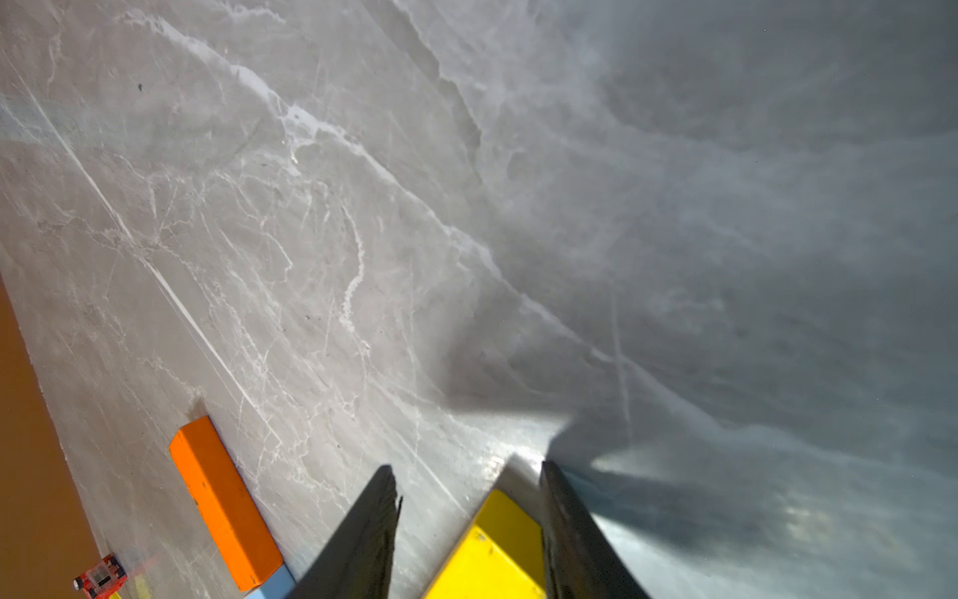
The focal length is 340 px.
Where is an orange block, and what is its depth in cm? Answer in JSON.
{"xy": [214, 483], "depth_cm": 18.1}
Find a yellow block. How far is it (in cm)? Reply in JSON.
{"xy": [494, 564], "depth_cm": 9.3}
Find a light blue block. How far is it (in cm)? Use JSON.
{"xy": [281, 579], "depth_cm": 17.9}
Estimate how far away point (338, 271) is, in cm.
12.1
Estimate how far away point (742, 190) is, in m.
0.064
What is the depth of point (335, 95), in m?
0.106
